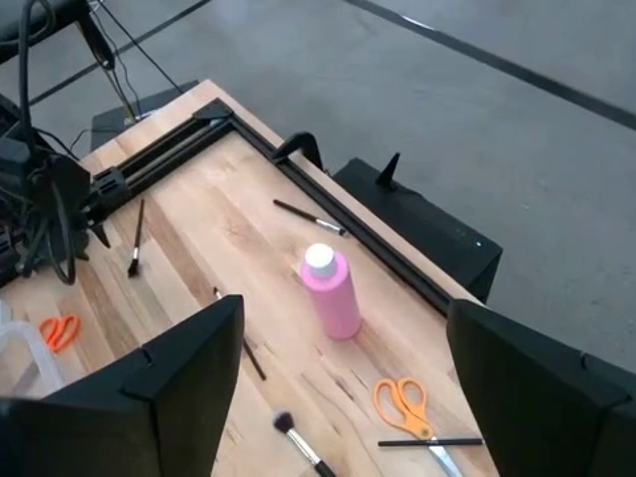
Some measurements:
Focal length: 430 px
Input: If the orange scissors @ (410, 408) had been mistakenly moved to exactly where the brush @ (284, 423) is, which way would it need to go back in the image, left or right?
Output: right
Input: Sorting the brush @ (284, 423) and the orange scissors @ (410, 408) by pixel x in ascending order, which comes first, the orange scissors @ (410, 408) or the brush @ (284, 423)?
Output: the brush
